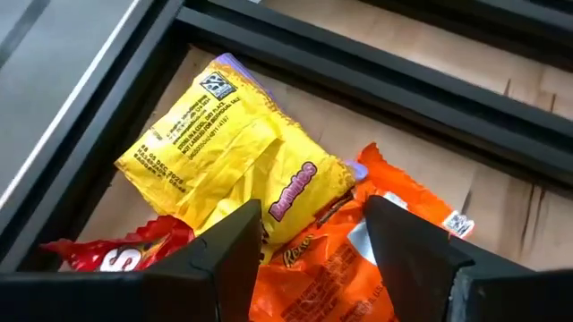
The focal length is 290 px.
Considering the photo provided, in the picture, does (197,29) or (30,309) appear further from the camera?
(197,29)

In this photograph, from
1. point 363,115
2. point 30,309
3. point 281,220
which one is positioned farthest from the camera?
point 363,115

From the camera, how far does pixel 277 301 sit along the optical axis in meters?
0.10

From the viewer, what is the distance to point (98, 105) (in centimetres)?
12.0

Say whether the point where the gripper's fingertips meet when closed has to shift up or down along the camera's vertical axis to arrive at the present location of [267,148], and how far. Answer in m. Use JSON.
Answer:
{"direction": "up", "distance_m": 0.024}

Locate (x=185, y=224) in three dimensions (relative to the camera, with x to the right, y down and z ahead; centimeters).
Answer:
(-4.0, 2.4, 10.9)

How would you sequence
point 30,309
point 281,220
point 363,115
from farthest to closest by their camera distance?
point 363,115, point 281,220, point 30,309

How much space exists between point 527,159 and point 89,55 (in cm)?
19.8

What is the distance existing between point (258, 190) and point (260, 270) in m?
0.03

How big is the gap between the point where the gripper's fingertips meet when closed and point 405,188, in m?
0.03

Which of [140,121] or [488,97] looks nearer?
[488,97]

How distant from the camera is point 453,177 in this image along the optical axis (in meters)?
0.12

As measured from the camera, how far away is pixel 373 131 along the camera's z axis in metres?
0.12

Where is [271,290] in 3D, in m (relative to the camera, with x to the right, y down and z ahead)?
(-0.007, 0.044, 0.098)

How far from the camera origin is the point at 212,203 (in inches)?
4.27

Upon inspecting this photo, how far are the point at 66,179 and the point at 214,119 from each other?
0.06 metres

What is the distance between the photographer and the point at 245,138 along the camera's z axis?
11.2 centimetres

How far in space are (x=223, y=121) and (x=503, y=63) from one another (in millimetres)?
124

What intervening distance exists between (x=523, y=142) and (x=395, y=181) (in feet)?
0.15

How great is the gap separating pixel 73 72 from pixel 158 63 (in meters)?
0.05

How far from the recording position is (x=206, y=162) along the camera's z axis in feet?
0.36

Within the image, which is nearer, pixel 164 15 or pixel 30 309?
pixel 30 309

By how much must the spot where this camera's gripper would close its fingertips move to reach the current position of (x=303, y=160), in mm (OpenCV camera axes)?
(-6, -19, 1)

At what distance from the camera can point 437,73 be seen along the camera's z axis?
111 millimetres

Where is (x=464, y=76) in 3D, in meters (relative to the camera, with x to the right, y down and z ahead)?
(0.076, -0.038, 0.127)

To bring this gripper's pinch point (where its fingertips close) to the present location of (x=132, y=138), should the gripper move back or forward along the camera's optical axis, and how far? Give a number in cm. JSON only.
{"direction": "forward", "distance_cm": 1.9}

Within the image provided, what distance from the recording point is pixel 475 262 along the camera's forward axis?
60 millimetres
